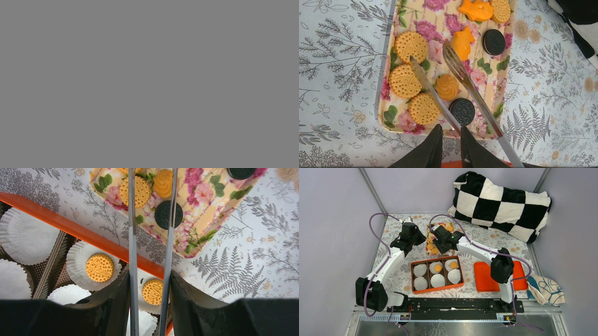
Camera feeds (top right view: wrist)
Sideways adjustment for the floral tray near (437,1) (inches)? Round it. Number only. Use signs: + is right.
-1
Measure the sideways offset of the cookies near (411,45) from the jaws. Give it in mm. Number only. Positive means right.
-61
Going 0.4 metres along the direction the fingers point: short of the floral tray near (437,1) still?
No
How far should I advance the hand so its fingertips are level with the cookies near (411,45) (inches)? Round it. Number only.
7
